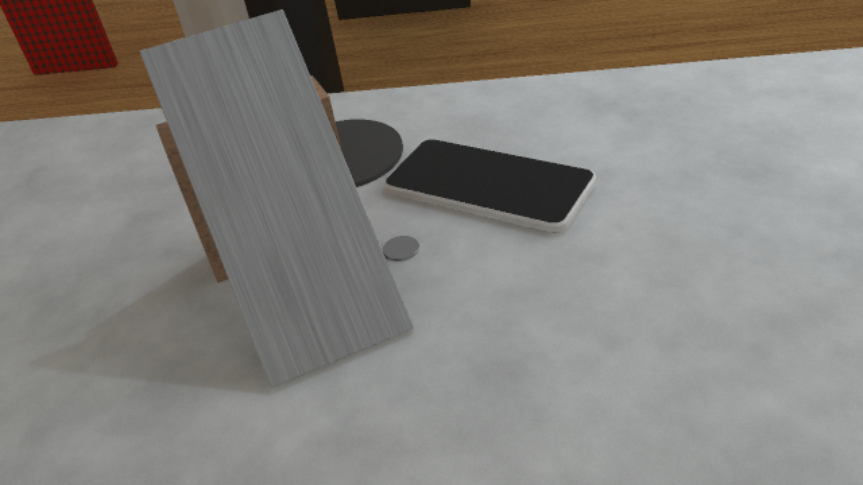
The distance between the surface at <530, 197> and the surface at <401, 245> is 3.8 in.
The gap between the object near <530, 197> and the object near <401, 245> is 1.5 in.
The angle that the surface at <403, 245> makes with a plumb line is 90 degrees.
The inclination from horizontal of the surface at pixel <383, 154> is 0 degrees.
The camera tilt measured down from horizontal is 39 degrees.
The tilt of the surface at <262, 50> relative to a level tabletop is 44 degrees.
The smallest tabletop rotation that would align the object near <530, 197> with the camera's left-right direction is 30 degrees.
